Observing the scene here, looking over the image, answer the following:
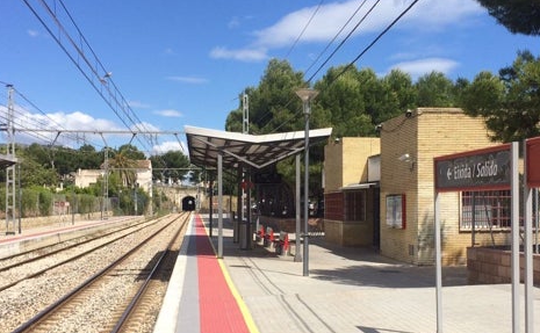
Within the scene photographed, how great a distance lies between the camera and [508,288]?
1111cm

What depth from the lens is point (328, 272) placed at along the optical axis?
16217mm

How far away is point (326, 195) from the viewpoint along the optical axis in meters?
29.6

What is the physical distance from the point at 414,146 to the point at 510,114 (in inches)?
275

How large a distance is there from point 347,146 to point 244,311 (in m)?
17.6

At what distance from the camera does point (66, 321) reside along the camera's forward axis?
10679 millimetres

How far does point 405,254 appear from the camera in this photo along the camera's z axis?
18754mm

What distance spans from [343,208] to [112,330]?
57.3 ft

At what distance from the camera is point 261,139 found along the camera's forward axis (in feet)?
62.3

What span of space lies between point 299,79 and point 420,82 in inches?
349

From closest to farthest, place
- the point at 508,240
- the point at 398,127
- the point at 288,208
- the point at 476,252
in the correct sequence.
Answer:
the point at 476,252 → the point at 508,240 → the point at 398,127 → the point at 288,208

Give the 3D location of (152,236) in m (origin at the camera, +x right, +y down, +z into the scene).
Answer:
(-6.95, 4.13, 36.94)

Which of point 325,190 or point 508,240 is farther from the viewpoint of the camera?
point 325,190

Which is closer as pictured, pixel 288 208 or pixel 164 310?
pixel 164 310

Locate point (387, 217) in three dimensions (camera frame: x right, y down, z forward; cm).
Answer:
(390, 170, 2054)

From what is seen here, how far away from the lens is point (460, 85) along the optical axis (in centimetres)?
1251

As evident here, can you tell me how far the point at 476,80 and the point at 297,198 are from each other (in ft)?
27.2

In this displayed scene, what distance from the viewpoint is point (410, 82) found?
123 ft

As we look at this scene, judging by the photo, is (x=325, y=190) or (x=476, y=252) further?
(x=325, y=190)

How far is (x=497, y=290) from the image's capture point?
10902 mm

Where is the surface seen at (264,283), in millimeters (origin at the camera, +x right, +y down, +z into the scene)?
(-123, 2518, 13329)

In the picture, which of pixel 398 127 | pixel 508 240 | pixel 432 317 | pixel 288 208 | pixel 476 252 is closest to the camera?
pixel 432 317

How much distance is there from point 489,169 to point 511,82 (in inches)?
217
